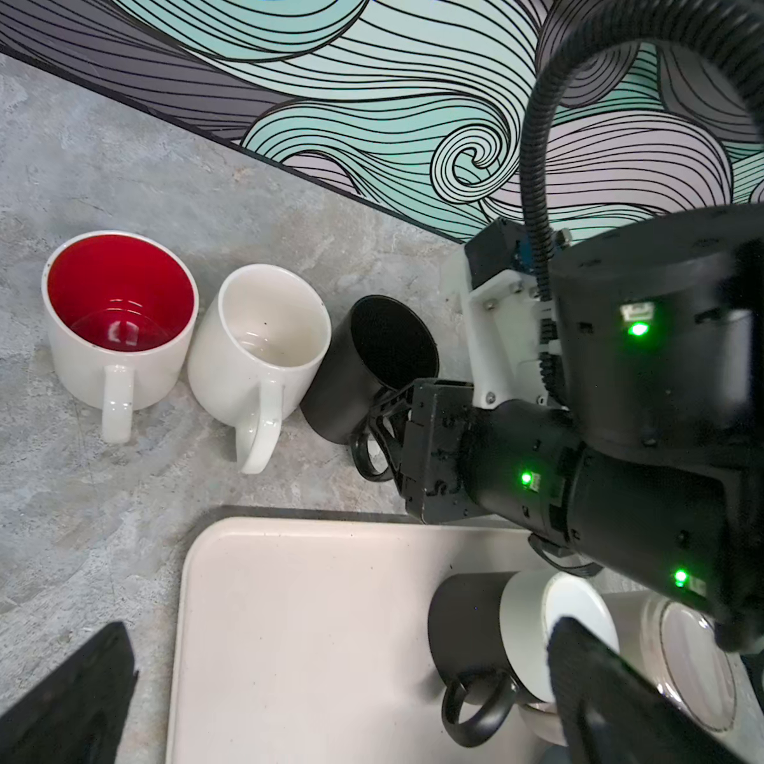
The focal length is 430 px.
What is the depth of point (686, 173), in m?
0.58
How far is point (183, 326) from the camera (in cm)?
28.5
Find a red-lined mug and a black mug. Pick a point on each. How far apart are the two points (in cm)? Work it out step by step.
Red-lined mug: at (120, 295), depth ≈ 30.2 cm
Black mug: at (392, 340), depth ≈ 35.5 cm
Offset across the image ≈ 20.0 cm
Depth offset = 35.5 - 30.2 = 5.3 cm
Straight-line distance = √(offset across the image² + depth offset²) = √(20.0² + 5.3²) = 20.7 cm
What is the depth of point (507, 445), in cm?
19.7
